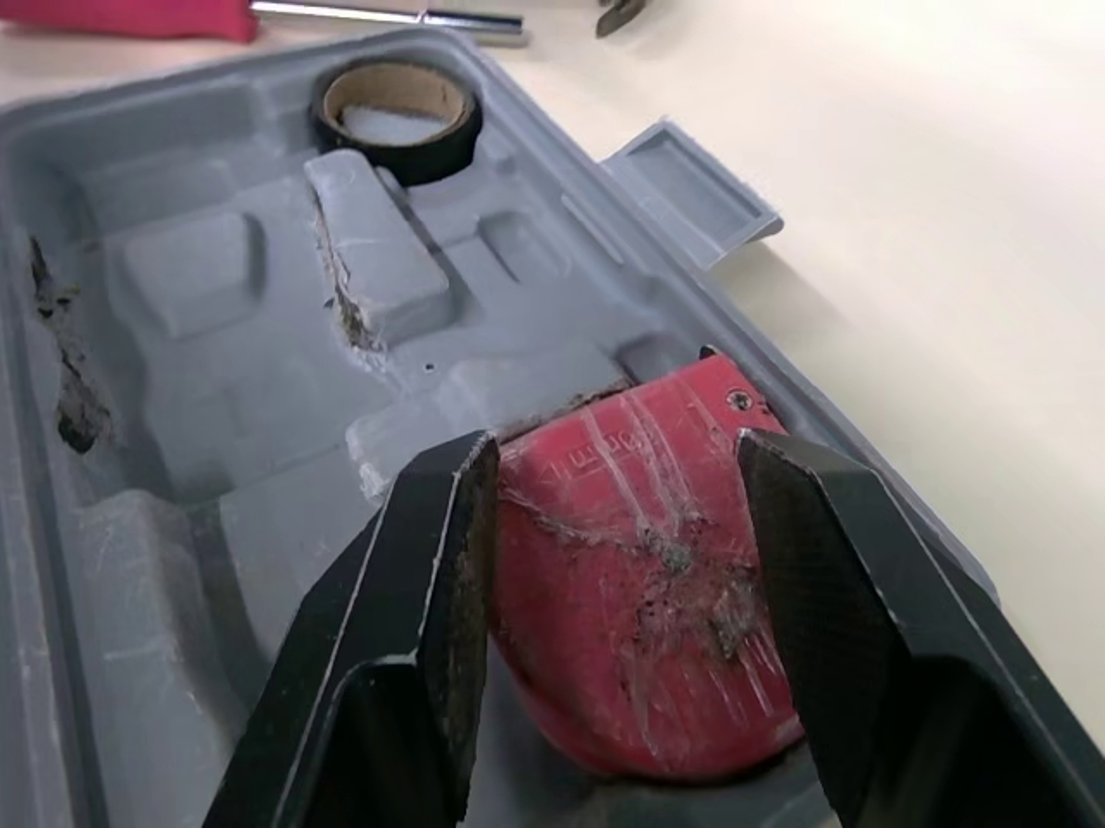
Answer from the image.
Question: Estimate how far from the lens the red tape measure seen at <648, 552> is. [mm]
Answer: about 98 mm

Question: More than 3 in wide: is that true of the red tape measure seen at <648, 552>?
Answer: no

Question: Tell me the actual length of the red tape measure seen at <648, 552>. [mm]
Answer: about 60 mm

